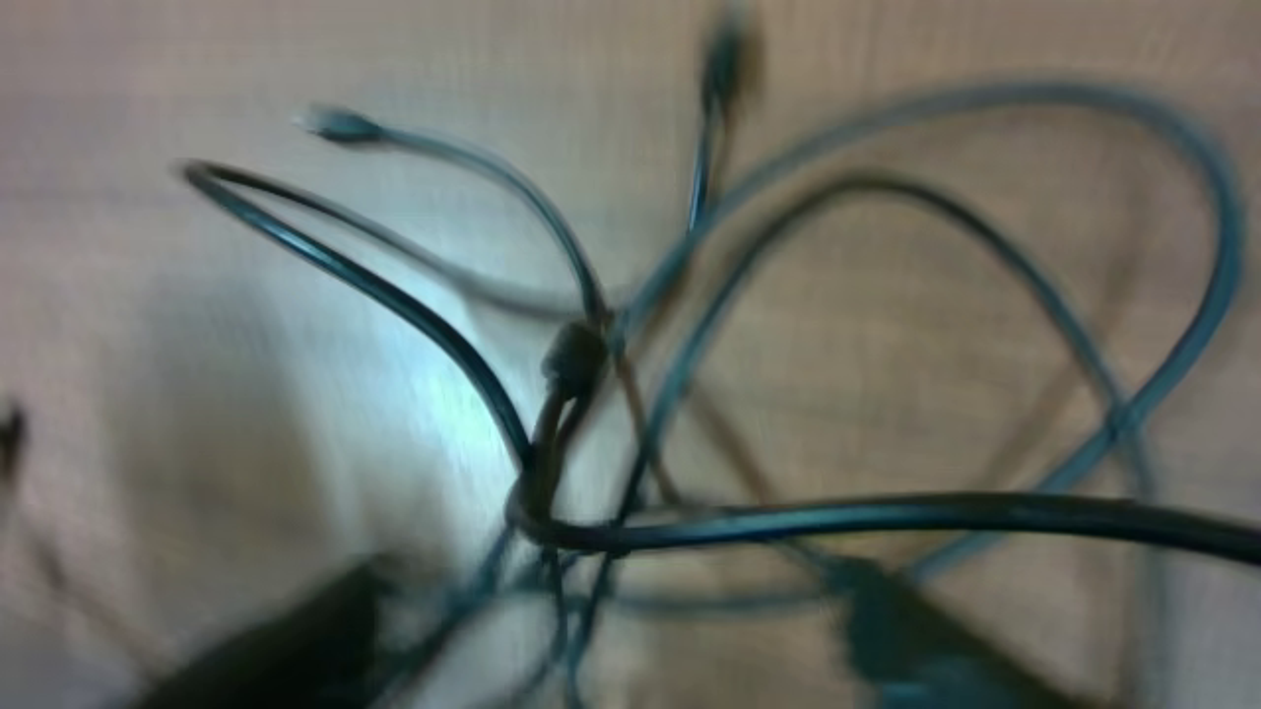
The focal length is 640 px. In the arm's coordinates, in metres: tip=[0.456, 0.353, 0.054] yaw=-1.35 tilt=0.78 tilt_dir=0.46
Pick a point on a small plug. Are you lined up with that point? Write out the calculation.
Small plug: pixel (343, 127)
Going straight down, the gripper lands at: (682, 580)
Error right in the image ≈ -0.114 m
Error up in the image ≈ 0.148 m
Image right, in the arm's axes = (cos(yaw), sin(yaw)) = (cos(-1.35), sin(-1.35)) = (0.219, -0.976)
Image up, in the arm's axes = (-sin(yaw), cos(yaw)) = (0.976, 0.219)
Move = error right × image right + error up × image up = -0.114 × (0.219, -0.976) + 0.148 × (0.976, 0.219) = (0.119, 0.144) m
New position = tip + move = (0.456, 0.353) + (0.119, 0.144) = (0.575, 0.497) m
Length of the move = √(0.119² + 0.144²) = 0.187 m
Lined up (within 0.02 m)? 0.187 ≥ 0.02, so no
